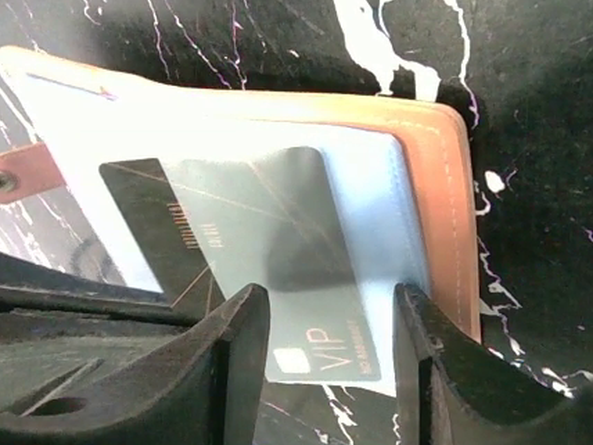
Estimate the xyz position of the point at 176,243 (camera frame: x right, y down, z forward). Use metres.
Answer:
(-0.033, 0.006, 0.172)

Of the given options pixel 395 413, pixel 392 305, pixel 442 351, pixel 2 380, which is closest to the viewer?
pixel 442 351

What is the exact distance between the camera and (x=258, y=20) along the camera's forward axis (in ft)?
0.437

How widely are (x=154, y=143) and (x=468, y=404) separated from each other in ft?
0.349

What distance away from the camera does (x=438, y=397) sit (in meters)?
0.079

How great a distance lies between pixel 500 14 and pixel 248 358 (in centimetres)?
8.0

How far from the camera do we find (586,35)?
0.085m

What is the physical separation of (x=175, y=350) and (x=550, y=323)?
7.9 cm

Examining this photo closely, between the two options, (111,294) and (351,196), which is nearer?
(351,196)

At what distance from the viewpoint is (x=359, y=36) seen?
116 mm

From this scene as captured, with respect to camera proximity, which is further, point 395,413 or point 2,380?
point 395,413

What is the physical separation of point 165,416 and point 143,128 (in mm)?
93

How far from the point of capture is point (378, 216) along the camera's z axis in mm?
132

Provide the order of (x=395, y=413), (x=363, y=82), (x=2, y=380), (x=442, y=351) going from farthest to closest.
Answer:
(x=395, y=413) → (x=2, y=380) → (x=363, y=82) → (x=442, y=351)

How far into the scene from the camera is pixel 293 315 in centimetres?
16.8

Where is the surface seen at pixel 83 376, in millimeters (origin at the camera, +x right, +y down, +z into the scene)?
(-57, 42, 169)

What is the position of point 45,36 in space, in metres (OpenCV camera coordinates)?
(-0.083, -0.062, 0.210)

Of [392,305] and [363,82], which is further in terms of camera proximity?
[392,305]

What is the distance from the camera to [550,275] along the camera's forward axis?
118 millimetres

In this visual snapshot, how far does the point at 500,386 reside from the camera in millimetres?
79

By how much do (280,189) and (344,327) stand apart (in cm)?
4.5

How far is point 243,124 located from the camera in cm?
13.5

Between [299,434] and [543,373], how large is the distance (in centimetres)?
17.4
